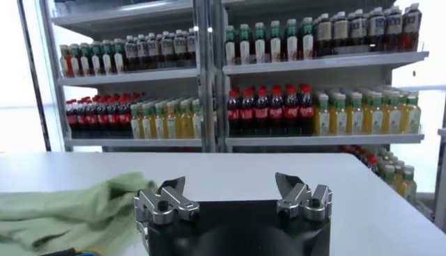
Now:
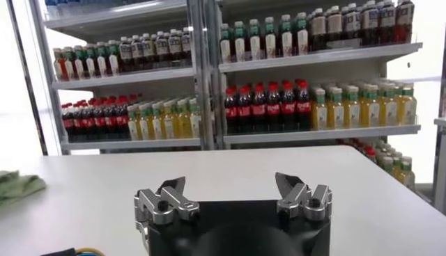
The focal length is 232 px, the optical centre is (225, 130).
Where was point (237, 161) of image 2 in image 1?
[237, 165]
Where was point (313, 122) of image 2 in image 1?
[315, 127]
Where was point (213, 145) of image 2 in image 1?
[215, 147]
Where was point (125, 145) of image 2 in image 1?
[128, 143]
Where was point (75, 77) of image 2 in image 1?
[80, 74]
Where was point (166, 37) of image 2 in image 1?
[171, 38]
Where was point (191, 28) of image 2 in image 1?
[197, 29]
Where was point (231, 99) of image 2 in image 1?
[233, 102]
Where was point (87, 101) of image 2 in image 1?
[91, 98]
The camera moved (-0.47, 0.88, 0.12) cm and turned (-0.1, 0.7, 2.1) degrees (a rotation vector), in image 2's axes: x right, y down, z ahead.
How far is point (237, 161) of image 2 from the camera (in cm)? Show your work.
In image 1: (237, 165)
Lens distortion: small
Corrected for the turn = (237, 165) rotated by (0.1, -0.7, -2.1) degrees = (235, 164)
Parallax in y = 164 - 161 = 3 px, too small to triangulate
Depth by eye ~ 62.5 cm
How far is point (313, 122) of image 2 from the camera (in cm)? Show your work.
In image 1: (315, 127)
Lens distortion: small
Corrected for the turn = (315, 127) rotated by (0.1, -0.7, -2.1) degrees = (312, 123)
Parallax in x = 312 - 313 = -1 px, too small to triangulate
Depth by eye ~ 111.3 cm
